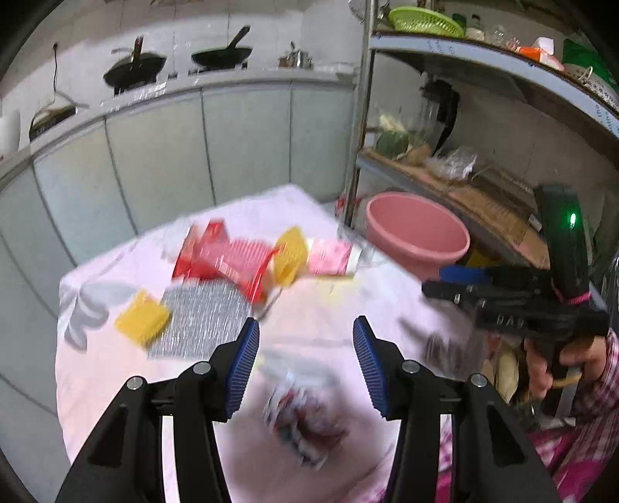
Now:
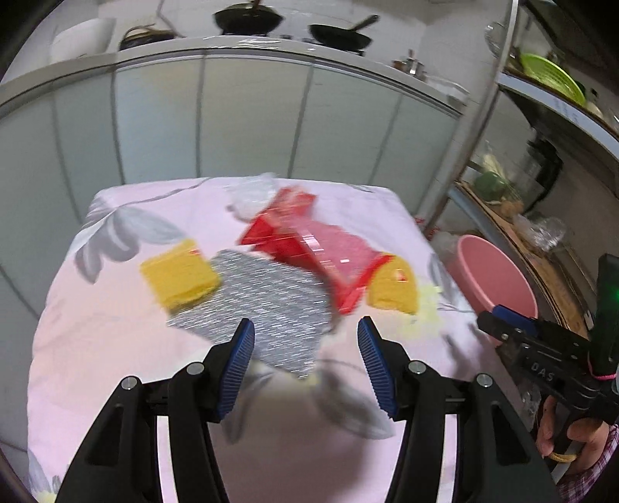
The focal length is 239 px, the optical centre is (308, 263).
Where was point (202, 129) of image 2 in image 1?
[125, 189]
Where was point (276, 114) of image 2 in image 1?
[184, 151]
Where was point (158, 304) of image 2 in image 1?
[136, 347]
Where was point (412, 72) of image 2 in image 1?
[298, 63]
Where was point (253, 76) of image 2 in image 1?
[154, 125]
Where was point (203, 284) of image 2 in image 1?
[161, 319]
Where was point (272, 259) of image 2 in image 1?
[198, 283]
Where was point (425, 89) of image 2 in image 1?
[313, 76]
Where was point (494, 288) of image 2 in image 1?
[424, 232]
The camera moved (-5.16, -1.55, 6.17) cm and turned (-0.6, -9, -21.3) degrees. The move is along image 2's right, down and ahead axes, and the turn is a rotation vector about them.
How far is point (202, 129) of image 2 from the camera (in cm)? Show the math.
In image 1: (125, 189)
Lens distortion: too large to triangulate
Depth ≈ 75.3 cm
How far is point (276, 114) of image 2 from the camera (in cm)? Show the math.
In image 1: (184, 151)
Lens distortion: too large to triangulate
Depth ≈ 78.2 cm
